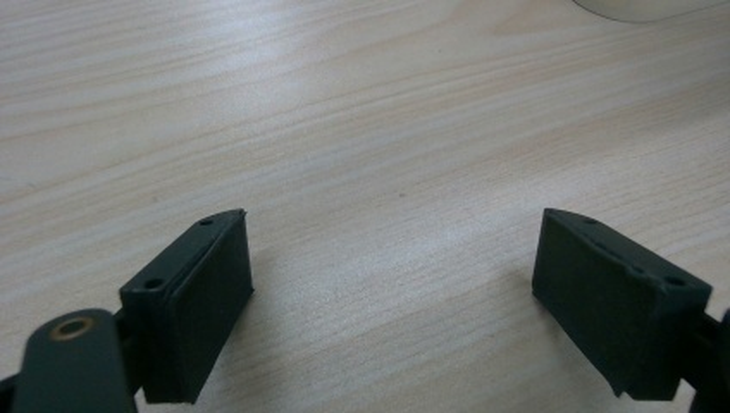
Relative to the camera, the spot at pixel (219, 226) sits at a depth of 3in.
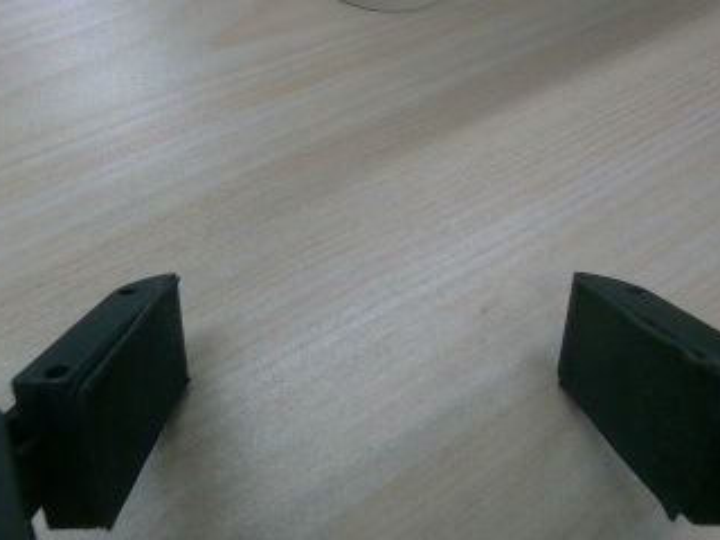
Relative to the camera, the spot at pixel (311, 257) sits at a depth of 5in.
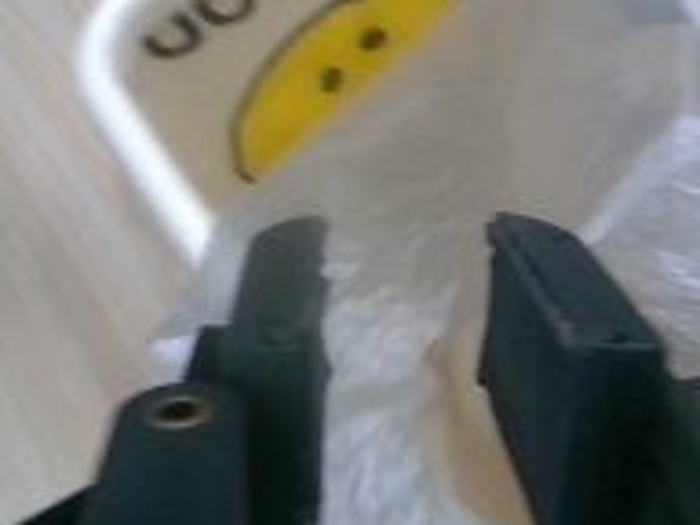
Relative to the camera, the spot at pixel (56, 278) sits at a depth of 12in.
